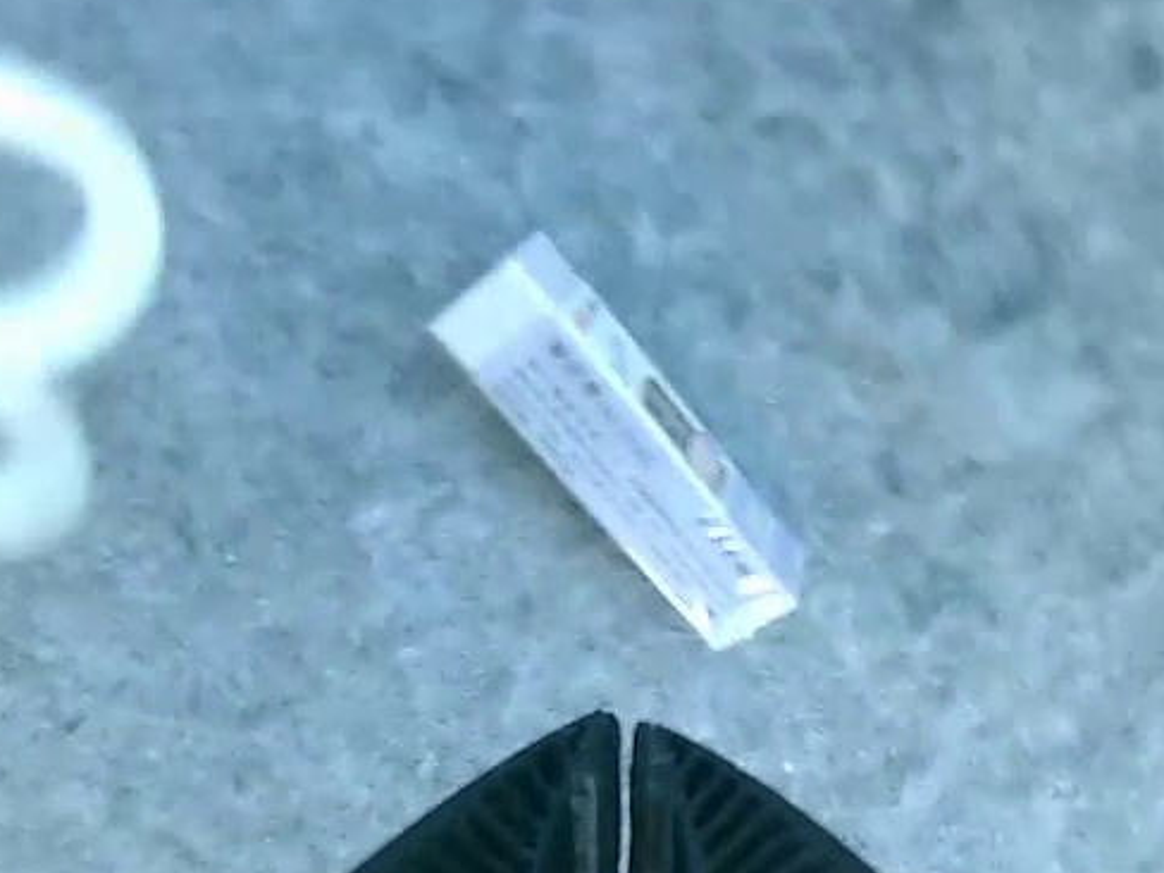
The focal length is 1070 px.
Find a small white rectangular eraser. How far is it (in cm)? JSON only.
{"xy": [623, 471], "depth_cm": 14.5}
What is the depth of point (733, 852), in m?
0.11
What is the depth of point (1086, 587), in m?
0.17
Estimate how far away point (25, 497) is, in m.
0.17
